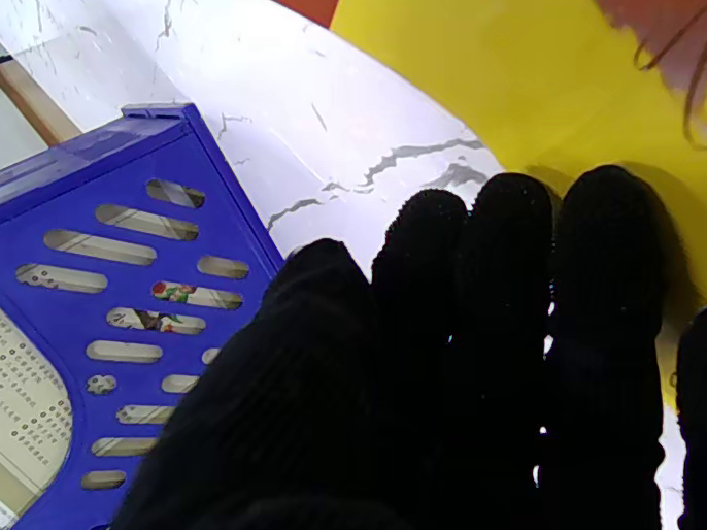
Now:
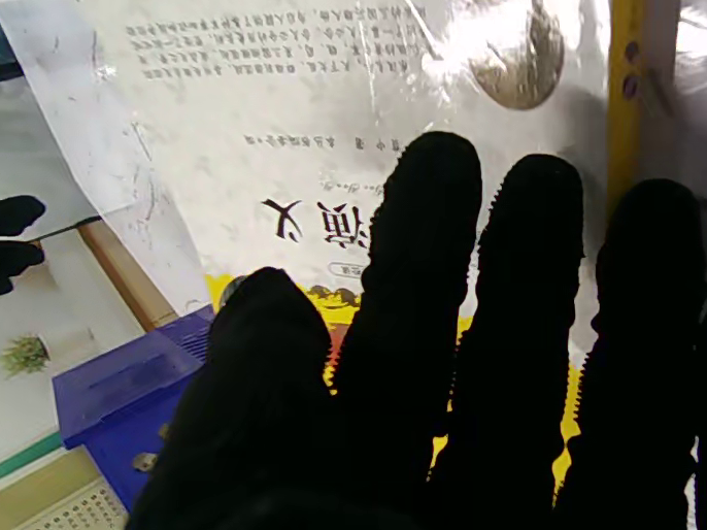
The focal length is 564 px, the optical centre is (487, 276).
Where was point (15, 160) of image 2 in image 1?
out of view
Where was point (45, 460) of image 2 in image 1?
out of view
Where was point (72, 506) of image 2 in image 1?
out of view
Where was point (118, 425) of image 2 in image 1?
out of view
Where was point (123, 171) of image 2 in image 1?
out of view
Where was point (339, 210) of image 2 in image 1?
out of view
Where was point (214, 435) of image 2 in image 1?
on the gripper
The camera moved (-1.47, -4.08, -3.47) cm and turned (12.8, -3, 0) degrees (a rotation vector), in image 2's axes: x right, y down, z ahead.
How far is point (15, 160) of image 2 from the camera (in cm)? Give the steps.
In image 1: out of view, so can't triangulate
Depth ≈ 224.3 cm
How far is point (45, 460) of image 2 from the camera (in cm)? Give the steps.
In image 1: out of view, so can't triangulate
Depth ≈ 27.8 cm
